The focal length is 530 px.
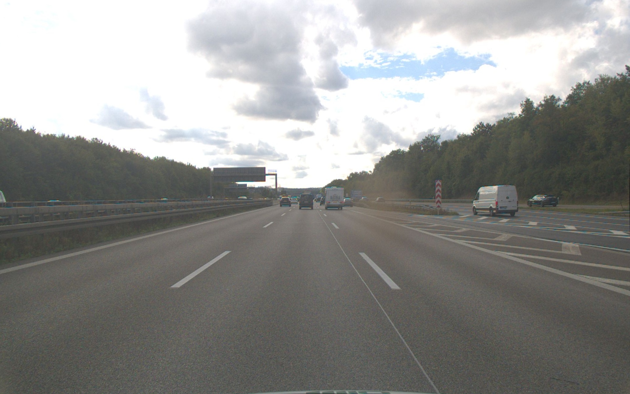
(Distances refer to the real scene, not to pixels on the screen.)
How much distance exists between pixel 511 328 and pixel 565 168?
77.9m

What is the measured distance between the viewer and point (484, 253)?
14.8m

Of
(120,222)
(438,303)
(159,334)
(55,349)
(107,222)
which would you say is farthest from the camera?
(120,222)

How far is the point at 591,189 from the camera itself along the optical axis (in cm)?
6781

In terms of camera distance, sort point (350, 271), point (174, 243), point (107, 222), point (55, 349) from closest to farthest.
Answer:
point (55, 349) < point (350, 271) < point (174, 243) < point (107, 222)

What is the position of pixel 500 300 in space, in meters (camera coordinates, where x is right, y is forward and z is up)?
(2.73, 8.01, -1.53)

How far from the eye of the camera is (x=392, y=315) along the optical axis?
6838mm

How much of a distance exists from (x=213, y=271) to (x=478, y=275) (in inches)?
210

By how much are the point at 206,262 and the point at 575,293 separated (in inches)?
305

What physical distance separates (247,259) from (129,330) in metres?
6.90

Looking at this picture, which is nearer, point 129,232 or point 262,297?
point 262,297

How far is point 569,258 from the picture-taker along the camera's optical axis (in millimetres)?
13669

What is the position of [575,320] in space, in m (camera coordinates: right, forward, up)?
(3.22, 6.70, -1.52)

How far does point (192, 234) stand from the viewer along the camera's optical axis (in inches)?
828

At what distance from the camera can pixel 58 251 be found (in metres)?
14.6

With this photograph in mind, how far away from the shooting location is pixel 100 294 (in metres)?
8.34

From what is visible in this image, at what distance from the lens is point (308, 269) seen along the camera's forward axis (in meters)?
11.2

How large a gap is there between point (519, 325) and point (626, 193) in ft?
216

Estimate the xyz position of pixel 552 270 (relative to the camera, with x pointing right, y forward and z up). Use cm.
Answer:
(501, 1142, -157)

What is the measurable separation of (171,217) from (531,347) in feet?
87.4

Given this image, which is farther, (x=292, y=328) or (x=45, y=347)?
(x=292, y=328)

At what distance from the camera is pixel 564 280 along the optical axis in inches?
389

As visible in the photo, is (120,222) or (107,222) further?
(120,222)
